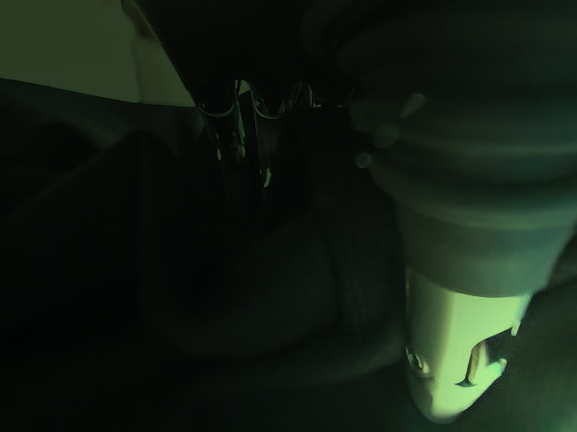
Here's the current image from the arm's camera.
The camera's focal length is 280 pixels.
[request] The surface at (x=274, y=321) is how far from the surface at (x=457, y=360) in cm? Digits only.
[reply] 4.2
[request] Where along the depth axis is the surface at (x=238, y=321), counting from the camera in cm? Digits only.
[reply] 6.0
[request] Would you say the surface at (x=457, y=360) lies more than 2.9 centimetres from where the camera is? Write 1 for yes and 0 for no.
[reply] 1
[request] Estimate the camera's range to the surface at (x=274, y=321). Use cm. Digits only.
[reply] 6.1
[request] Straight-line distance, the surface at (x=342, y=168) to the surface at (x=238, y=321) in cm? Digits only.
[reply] 4.1
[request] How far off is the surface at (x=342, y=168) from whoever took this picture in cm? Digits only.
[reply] 6.5
